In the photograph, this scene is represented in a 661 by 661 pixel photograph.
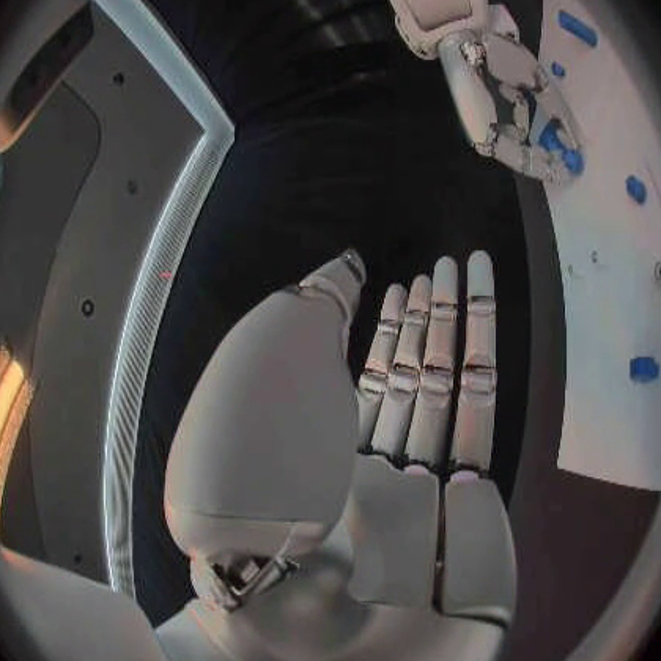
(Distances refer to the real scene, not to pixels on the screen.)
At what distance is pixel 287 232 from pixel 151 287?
981 mm

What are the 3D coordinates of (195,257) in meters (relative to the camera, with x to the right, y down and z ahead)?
(-0.767, -0.334, 1.037)

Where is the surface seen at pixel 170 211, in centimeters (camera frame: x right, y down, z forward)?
(-103.1, -61.5, 105.4)

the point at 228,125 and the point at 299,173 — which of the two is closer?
the point at 299,173

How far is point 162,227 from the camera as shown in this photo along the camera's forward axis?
1038mm

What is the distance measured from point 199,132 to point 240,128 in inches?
12.46

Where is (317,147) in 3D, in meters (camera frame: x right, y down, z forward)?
(-0.061, -0.707, 0.874)

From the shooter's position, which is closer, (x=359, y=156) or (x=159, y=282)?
(x=359, y=156)

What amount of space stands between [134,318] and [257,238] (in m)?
0.937

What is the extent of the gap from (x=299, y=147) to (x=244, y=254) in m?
0.530

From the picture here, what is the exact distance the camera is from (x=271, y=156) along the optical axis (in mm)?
987

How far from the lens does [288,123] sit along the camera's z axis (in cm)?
101.8

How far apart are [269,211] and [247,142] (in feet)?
2.271

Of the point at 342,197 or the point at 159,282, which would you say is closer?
the point at 342,197

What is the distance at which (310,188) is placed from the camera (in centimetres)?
82.3

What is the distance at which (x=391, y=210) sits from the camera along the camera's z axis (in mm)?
675

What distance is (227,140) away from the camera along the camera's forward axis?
1.195 metres

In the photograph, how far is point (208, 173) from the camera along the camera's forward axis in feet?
3.814

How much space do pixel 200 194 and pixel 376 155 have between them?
115.4 centimetres

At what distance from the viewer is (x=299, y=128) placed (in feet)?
3.160

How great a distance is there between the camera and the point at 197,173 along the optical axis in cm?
112.0
